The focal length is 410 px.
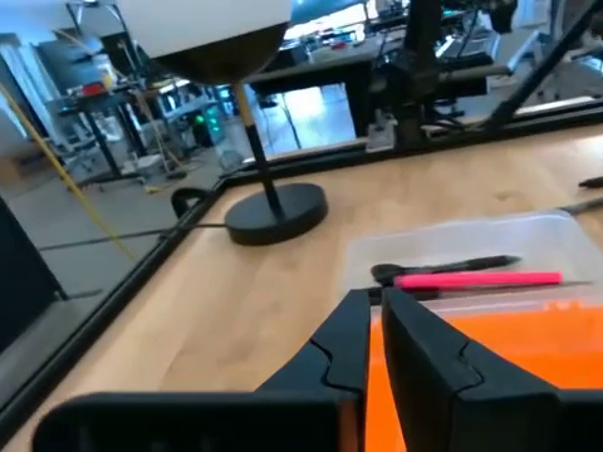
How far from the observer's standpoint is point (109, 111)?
13.245 ft

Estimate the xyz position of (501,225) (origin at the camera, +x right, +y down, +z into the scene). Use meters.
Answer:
(0.210, -0.001, 0.409)

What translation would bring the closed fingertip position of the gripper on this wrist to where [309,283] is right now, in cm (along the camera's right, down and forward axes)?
(-0.9, 4.2, 33.6)

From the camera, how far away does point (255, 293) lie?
0.455 meters

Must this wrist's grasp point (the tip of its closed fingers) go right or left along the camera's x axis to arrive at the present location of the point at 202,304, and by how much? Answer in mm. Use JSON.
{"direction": "left", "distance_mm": 128}

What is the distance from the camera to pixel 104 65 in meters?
3.892

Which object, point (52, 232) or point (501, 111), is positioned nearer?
point (501, 111)

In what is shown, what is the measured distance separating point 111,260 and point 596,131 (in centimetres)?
284.4

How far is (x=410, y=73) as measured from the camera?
640mm

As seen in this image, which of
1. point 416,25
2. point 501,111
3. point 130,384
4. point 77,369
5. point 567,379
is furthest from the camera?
point 501,111

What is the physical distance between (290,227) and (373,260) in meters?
0.142

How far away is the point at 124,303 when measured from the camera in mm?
507

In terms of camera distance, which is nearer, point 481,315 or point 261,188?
point 481,315

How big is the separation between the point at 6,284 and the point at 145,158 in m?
2.270

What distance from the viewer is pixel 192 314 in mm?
452

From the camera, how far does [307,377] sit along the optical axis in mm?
61

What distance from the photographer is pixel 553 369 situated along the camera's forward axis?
0.262 meters

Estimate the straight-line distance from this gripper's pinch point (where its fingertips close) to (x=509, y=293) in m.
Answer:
0.277

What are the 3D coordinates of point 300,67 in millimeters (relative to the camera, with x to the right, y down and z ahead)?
(1, -462, 1188)

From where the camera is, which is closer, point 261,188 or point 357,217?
point 357,217

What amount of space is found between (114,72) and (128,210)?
4.288 ft

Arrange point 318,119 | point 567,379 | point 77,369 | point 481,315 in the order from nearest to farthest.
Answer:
1. point 567,379
2. point 481,315
3. point 77,369
4. point 318,119

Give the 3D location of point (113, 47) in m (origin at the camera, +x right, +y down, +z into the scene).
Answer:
(-1.675, -1.605, 3.781)

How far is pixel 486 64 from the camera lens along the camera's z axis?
36.76 inches

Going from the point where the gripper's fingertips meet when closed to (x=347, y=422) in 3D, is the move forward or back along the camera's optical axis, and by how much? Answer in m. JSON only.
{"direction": "back", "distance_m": 0.068}

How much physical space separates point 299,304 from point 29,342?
228.0 centimetres

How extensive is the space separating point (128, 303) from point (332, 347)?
19.42 inches
